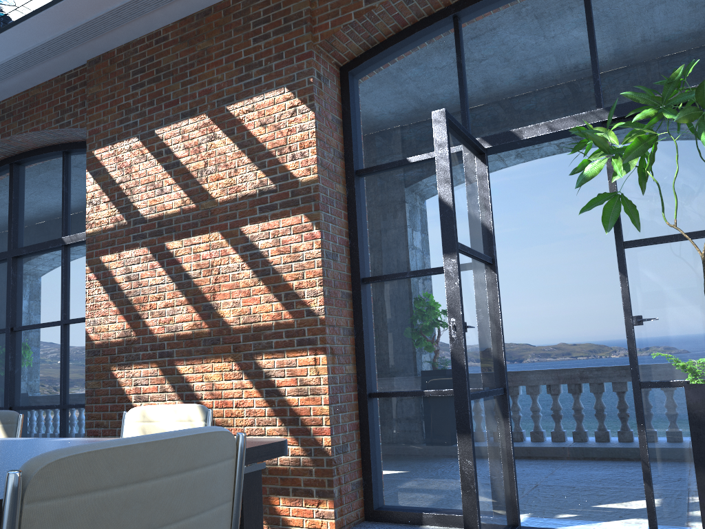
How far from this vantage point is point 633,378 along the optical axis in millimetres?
3545

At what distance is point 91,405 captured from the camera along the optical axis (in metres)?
5.13

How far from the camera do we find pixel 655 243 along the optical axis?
357cm

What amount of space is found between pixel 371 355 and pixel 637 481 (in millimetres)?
2571

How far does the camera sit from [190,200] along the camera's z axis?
4.80 m

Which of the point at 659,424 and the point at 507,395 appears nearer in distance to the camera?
the point at 659,424

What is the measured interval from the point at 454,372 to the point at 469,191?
3.87 ft

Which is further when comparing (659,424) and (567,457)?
(567,457)

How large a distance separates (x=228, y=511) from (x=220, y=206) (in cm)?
355

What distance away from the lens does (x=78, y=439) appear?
2.55m

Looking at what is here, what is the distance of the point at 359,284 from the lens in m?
4.44

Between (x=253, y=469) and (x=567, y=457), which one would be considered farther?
(x=567, y=457)

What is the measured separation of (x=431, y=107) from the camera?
14.4ft

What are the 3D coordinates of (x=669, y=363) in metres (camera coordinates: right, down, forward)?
(1.82, 0.43, 3.49)

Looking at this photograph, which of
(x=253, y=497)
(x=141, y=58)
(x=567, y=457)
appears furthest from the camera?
(x=567, y=457)

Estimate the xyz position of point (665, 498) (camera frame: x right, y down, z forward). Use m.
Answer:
(1.76, 1.18, 3.44)

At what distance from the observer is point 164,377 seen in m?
4.76

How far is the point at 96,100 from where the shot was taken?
548 centimetres

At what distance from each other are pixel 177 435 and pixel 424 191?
11.2ft

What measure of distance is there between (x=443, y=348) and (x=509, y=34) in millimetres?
2182

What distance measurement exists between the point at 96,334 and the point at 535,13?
4.22 metres

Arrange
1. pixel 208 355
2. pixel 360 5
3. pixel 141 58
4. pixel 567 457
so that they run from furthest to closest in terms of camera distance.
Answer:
pixel 567 457 → pixel 141 58 → pixel 208 355 → pixel 360 5

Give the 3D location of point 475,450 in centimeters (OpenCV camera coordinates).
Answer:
(67, 88, 331)
